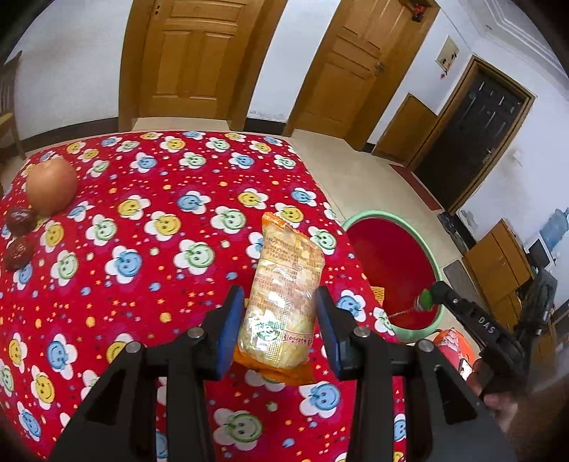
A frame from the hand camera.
The snack packet at (284, 295) closer than 30 cm to the lens?
A. Yes
B. No
A
Along the camera's optical axis, how much farther is the bin at (391, 263) than the tablecloth at (142, 220)?
A. 45.6 cm
B. 24.6 cm
B
Distance, point (308, 101) to point (250, 141)?
A. 176.1 cm
B. 80.3 cm
A
So how far away from us is point (283, 286) in this picture?
A. 11.7 cm
B. 7.3 cm
A
Along the viewing direction, how far away is point (209, 300)?
A. 29.0 cm
B. 48.0 cm
C. 17.5 cm
C
Does point (385, 128) sit beyond the 400 cm mark from the camera?
A. No
B. Yes
A
How far is it from the snack packet at (284, 295) over to the bin at (391, 263)?
A. 20.4 cm
B. 83.5 cm
C. 10.1 cm
D. 41.3 cm
D
Not the pixel distance, the real one: how far is point (394, 219) from the tablecloth at (142, 220)?
A. 22.1 cm
B. 6.3 cm
C. 11.8 cm
D. 41.5 cm
D
